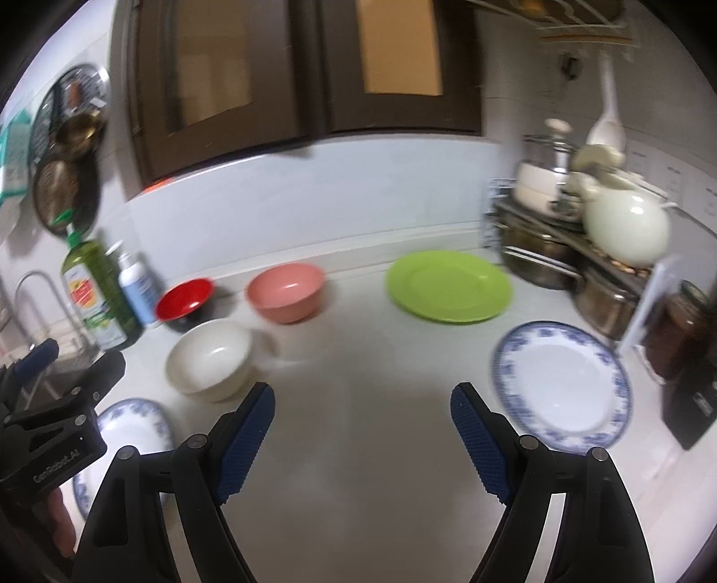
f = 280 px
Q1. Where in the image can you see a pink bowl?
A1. (285,292)

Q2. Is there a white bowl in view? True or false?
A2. True.

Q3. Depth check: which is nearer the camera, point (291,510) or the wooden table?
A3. Not in frame.

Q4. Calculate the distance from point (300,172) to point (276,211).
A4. 8.3 centimetres.

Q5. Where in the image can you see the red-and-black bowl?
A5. (184,299)

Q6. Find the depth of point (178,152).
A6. 36.8 centimetres.

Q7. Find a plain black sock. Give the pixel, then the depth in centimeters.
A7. No plain black sock in this image.

